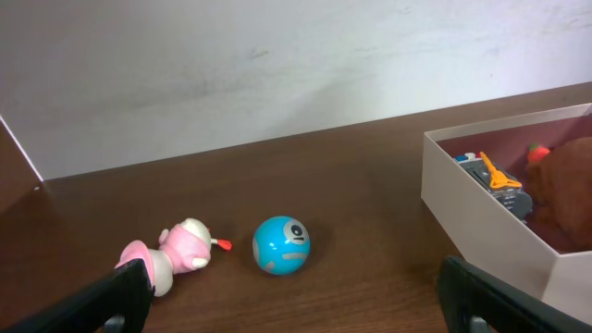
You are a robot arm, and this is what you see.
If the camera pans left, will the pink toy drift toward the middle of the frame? yes
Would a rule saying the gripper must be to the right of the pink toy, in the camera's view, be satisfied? yes
